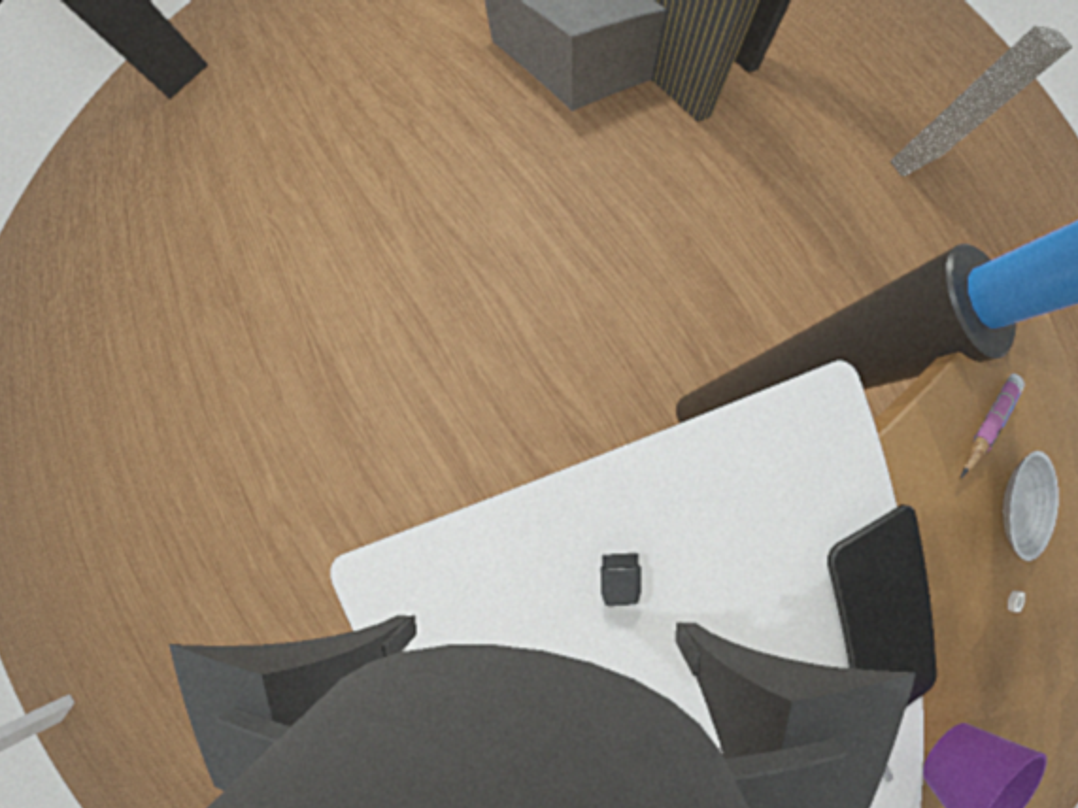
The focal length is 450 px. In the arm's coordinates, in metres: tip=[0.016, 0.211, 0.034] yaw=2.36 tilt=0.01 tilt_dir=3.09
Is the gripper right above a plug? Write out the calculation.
Plug: pixel (620, 580)
Where the gripper would land: (553, 568)
Offset right in the image ~ 0.034 m
Offset up in the image ~ -0.003 m
Image right, in the arm's axes = (cos(yaw), sin(yaw)) = (cos(2.36), sin(2.36)) = (-0.710, 0.704)
Image up, in the arm's axes = (-sin(yaw), cos(yaw)) = (-0.704, -0.710)
Move = offset right * image right + offset up * image up = 0.034 * (-0.710, 0.704) + (-0.003) * (-0.704, -0.710) = (-0.022, 0.026) m
Goal = tip + move = (0.016, 0.211) + (-0.022, 0.026) = (-0.006, 0.237) m
Length of the move = sqrt((-0.022)**2 + 0.026**2) = 0.034 m
Lined up (within 0.02 m)? 0.034 >= 0.02, so no
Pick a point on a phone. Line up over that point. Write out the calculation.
Phone: pixel (886, 599)
Where the gripper would land: (553, 568)
Offset right in the image ~ 0.209 m
Offset up in the image ~ -0.029 m
Image right, in the arm's axes = (cos(yaw), sin(yaw)) = (cos(2.36), sin(2.36)) = (-0.710, 0.704)
Image up, in the arm's axes = (-sin(yaw), cos(yaw)) = (-0.704, -0.710)
Move = offset right * image right + offset up * image up = 0.209 * (-0.710, 0.704) + (-0.029) * (-0.704, -0.710) = (-0.128, 0.168) m
Goal = tip + move = (0.016, 0.211) + (-0.128, 0.168) = (-0.112, 0.379) m
Length of the move = sqrt((-0.128)**2 + 0.168**2) = 0.211 m
Already lined up (within 0.02 m)? 0.211 >= 0.02, so no
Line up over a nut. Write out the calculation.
Nut: pixel (1016, 601)
Where the gripper would land: (553, 568)
Offset right in the image ~ 0.376 m
Offset up in the image ~ -0.057 m
Image right, in the arm's axes = (cos(yaw), sin(yaw)) = (cos(2.36), sin(2.36)) = (-0.710, 0.704)
Image up, in the arm's axes = (-sin(yaw), cos(yaw)) = (-0.704, -0.710)
Move = offset right * image right + offset up * image up = 0.376 * (-0.710, 0.704) + (-0.057) * (-0.704, -0.710) = (-0.227, 0.305) m
Goal = tip + move = (0.016, 0.211) + (-0.227, 0.305) = (-0.211, 0.516) m
Length of the move = sqrt((-0.227)**2 + 0.305**2) = 0.380 m
Already lined up (within 0.02 m)? 0.380 >= 0.02, so no
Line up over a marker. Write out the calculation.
Marker: pixel (993, 421)
Where the gripper would land: (553, 568)
Offset right in the image ~ 0.312 m
Offset up in the image ~ 0.087 m
Image right, in the arm's axes = (cos(yaw), sin(yaw)) = (cos(2.36), sin(2.36)) = (-0.710, 0.704)
Image up, in the arm's axes = (-sin(yaw), cos(yaw)) = (-0.704, -0.710)
Move = offset right * image right + offset up * image up = 0.312 * (-0.710, 0.704) + 0.087 * (-0.704, -0.710) = (-0.283, 0.158) m
Goal = tip + move = (0.016, 0.211) + (-0.283, 0.158) = (-0.267, 0.369) m
Length of the move = sqrt((-0.283)**2 + 0.158**2) = 0.324 m
Already lined up (within 0.02 m)? 0.324 >= 0.02, so no
